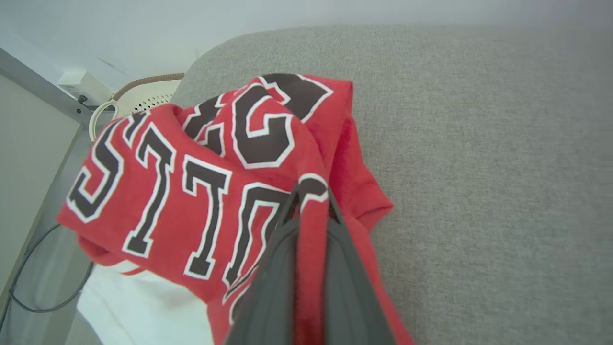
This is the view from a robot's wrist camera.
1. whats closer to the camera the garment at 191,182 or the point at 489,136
the garment at 191,182
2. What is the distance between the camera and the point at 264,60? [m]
approx. 0.211m
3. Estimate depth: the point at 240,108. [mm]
approx. 118mm
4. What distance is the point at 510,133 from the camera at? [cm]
approx. 13.7cm
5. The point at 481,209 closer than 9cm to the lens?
nope
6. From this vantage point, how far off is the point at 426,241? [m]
approx. 0.120m
